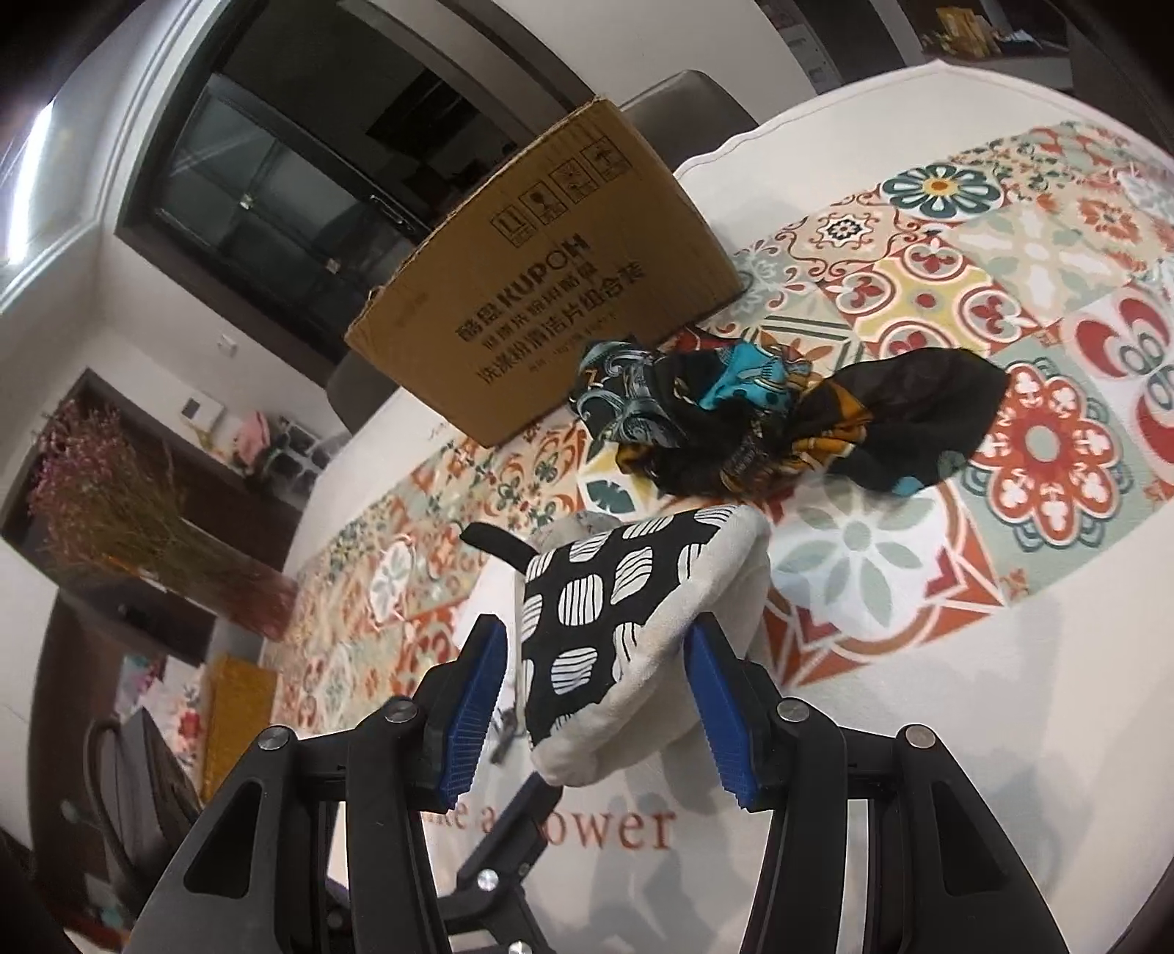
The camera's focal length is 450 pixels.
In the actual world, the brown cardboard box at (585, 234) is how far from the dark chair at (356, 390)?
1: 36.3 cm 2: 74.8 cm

2

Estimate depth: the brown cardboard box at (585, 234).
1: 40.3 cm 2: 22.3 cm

2

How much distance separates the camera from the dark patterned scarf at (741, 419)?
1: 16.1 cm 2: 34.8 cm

1

